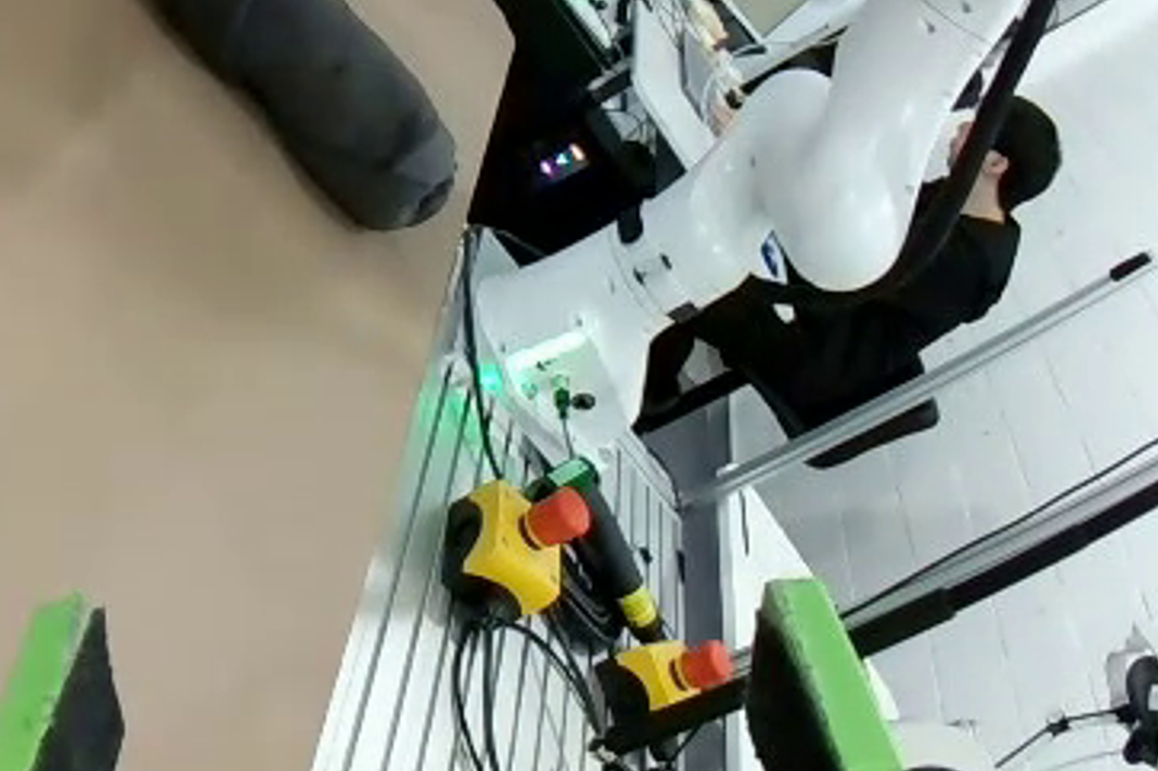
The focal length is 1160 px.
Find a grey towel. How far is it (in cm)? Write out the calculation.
Pixel: (308, 68)
Opposite edges: (259, 110), (361, 17)
Size in the image = √((361 - 259)² + (110 - 17)²) = 138 px
Actual size ≈ 7.5 cm
Distance from the camera = focal length · actual size / size in the image = 1160 · 7.5 / 138 = 63.0 cm
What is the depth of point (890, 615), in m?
0.72
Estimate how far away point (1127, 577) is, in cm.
207.9
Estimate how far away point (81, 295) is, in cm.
45.1
